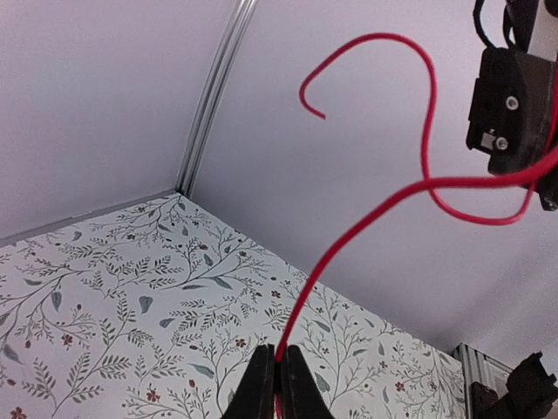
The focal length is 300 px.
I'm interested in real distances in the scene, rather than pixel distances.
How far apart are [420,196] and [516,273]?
0.261 m

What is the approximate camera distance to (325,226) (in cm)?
58.4

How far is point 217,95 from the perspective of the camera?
60.8cm

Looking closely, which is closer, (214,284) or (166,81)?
(214,284)

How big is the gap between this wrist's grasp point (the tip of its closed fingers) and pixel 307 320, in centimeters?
36.8

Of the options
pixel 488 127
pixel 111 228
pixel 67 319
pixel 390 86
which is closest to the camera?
pixel 488 127

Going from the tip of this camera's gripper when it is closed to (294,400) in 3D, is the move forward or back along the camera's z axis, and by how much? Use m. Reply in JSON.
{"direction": "back", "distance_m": 0.033}

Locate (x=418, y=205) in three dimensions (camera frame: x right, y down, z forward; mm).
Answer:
(258, 0, 500)

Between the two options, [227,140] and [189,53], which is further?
[227,140]

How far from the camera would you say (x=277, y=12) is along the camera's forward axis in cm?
52.0

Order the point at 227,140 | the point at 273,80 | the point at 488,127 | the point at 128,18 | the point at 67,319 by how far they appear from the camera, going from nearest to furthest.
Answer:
1. the point at 488,127
2. the point at 67,319
3. the point at 128,18
4. the point at 273,80
5. the point at 227,140

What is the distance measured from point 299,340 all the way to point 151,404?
225 millimetres

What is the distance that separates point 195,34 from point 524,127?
1.787 ft

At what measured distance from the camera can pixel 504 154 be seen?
125 mm

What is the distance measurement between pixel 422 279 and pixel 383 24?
0.487 meters

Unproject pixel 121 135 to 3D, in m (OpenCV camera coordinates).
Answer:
(-0.272, -0.123, 0.465)

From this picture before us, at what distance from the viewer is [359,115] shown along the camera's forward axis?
50.8 cm

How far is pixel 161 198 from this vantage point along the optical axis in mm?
589

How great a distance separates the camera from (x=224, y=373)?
0.997 ft

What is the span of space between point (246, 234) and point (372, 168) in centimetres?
31.2

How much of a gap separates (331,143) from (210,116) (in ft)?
0.903

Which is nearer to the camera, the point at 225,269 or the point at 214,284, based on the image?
the point at 214,284

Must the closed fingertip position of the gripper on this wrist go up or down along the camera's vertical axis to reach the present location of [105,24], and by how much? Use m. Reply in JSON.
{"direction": "up", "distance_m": 0.309}

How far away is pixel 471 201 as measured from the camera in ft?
1.498

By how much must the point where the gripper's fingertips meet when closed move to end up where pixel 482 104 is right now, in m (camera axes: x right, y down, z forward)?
(0.111, -0.106, 0.034)

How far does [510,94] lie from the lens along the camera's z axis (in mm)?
109

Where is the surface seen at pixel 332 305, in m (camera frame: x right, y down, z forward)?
(0.098, 0.175, 0.492)
